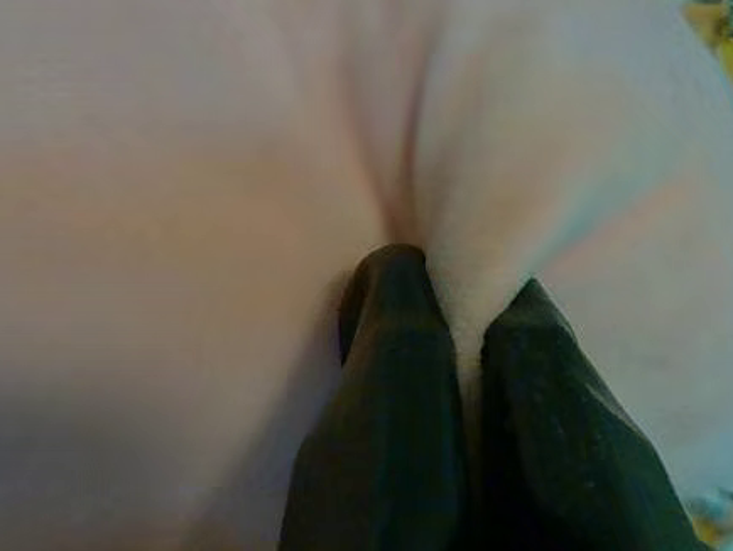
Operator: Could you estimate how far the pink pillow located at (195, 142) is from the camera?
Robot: 99 millimeters
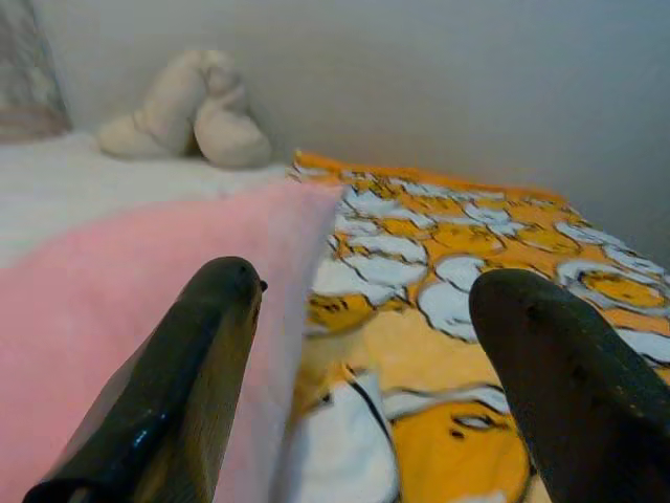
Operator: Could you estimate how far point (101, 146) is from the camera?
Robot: 1174 millimeters
